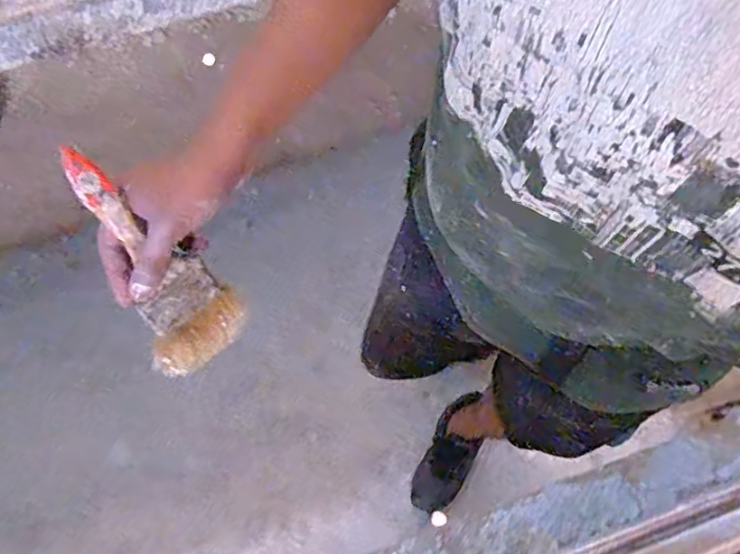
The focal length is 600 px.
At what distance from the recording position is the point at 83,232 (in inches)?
64.39

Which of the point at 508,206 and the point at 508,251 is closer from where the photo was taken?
the point at 508,206

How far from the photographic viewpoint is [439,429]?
4.185 feet

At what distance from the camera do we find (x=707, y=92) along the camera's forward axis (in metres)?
0.204

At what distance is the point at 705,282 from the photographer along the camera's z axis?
0.286 meters

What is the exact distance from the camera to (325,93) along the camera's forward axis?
136.9 cm

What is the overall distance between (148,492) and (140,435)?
0.144m

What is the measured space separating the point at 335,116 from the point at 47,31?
684mm

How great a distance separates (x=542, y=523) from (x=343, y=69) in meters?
1.089

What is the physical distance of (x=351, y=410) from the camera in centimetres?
138.0

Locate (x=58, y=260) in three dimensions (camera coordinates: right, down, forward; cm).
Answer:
(-85.1, -4.6, 162.8)

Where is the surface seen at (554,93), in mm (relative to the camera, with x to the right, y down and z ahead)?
(83, -83, 275)

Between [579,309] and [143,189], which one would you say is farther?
[143,189]

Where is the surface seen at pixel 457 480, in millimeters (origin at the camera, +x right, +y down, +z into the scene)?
(183, 426, 1267)

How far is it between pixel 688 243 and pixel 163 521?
1.292 meters

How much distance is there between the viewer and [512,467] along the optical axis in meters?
1.261

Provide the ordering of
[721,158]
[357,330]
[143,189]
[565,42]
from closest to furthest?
[721,158], [565,42], [143,189], [357,330]

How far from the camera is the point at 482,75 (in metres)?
0.305

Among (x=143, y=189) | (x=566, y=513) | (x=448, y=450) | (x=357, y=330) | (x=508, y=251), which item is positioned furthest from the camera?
(x=357, y=330)

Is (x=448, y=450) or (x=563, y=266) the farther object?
(x=448, y=450)

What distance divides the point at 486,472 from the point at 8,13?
3.776 feet

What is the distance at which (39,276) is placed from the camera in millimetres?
1591

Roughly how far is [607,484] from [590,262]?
0.961 feet
